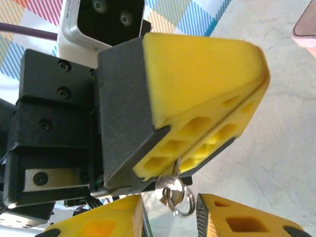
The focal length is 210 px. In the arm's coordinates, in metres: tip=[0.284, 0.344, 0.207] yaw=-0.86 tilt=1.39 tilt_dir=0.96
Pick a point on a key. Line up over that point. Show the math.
Key: at (173, 190)
Going straight down, the gripper lands at: (169, 205)
Offset right in the image ≈ 0.006 m
Offset up in the image ≈ 0.004 m
Image right, in the arm's axes = (cos(yaw), sin(yaw)) = (cos(-0.86), sin(-0.86)) = (0.652, -0.758)
Image up, in the arm's axes = (-sin(yaw), cos(yaw)) = (0.758, 0.652)
Move = offset right · image right + offset up · image up = 0.006 · (0.652, -0.758) + 0.004 · (0.758, 0.652) = (0.007, -0.002) m
New position = tip + move = (0.284, 0.344) + (0.007, -0.002) = (0.291, 0.342) m
Length of the move = √(0.007² + (-0.002)²) = 0.007 m
Already lined up (within 0.02 m)? 0.007 < 0.02, so yes
